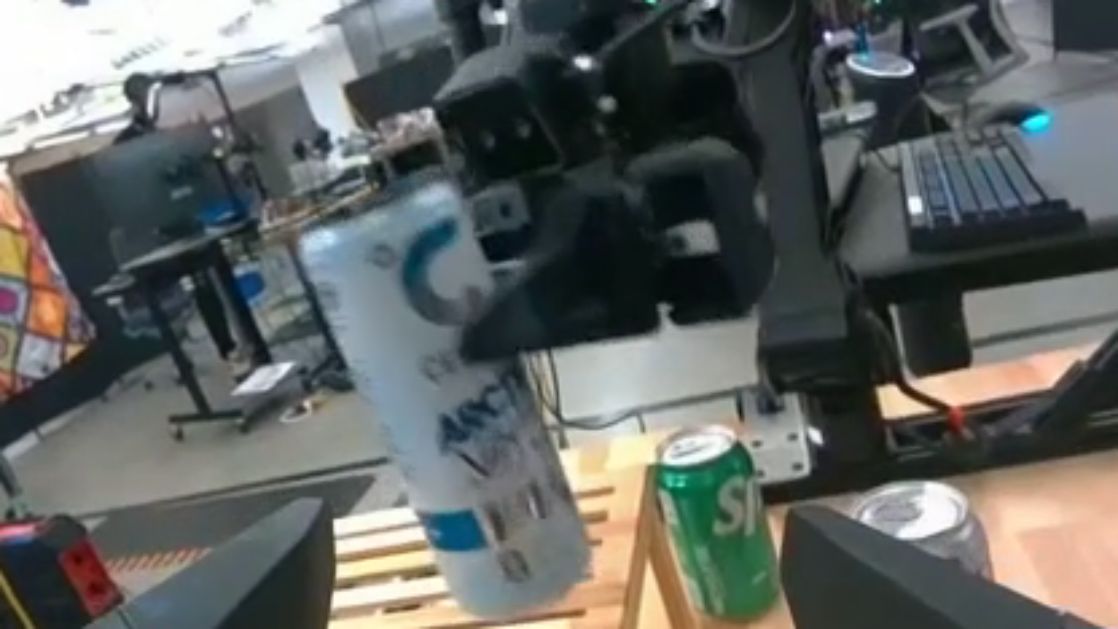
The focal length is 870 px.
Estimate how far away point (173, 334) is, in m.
4.459
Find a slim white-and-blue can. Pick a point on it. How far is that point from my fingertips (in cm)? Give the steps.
Where the fingertips would meet: pixel (561, 539), depth ≈ 11.0 cm
Slim white-and-blue can: pixel (399, 270), depth ≈ 27.6 cm
Ahead = object depth - fingertip depth = 27.6 - 11.0 = 16.6 cm
Right of the fingertips ≈ -3.6 cm
Down from the fingertips ≈ -5.6 cm
Total distance = √(ahead² + right² + down²) = √(16.6² + (-3.6)² + (-5.6)²) = 17.9 cm
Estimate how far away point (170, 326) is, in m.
4.417
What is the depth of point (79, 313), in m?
5.351
